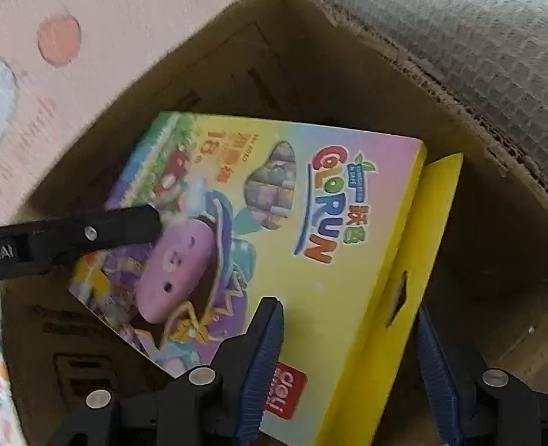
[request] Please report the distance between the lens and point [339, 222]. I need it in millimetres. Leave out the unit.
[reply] 133
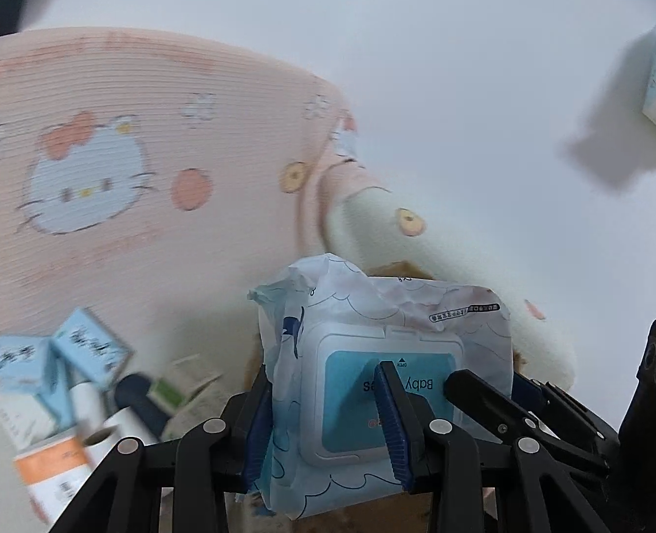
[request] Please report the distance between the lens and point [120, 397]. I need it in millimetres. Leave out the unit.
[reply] 275
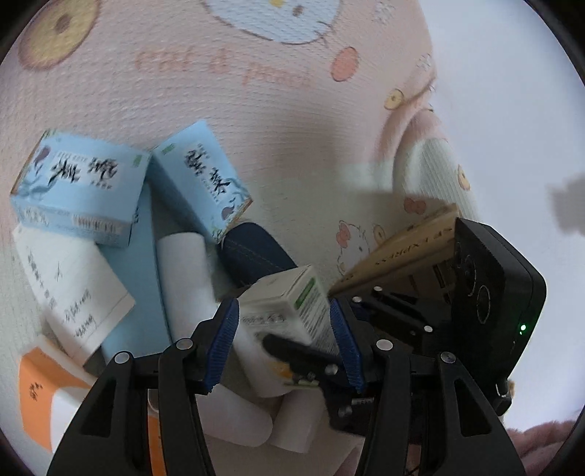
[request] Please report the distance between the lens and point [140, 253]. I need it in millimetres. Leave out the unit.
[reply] 142
